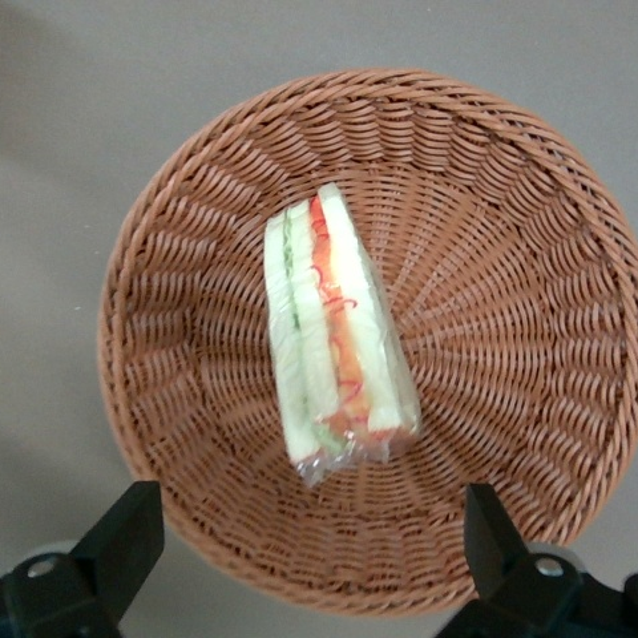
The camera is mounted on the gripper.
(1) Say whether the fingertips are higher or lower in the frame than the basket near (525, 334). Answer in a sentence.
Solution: The fingertips are lower in the frame.
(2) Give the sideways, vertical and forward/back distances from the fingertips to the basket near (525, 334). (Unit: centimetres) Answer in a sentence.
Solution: The end effector reaches the basket with its fingertips after moving 11.3 cm to the right, 2.4 cm up and 14.5 cm forward.
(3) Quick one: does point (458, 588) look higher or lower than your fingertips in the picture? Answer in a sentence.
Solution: In the picture, point (458, 588) appears lower than the fingertips.
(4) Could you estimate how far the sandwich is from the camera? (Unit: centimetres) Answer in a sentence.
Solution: The z-distance from the camera to the sandwich is 21.7 cm.
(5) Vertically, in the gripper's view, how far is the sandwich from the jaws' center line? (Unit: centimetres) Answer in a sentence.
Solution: The TCP, moving up or down in the tool frame to center on the sandwich, needs to go 3.7 cm up.
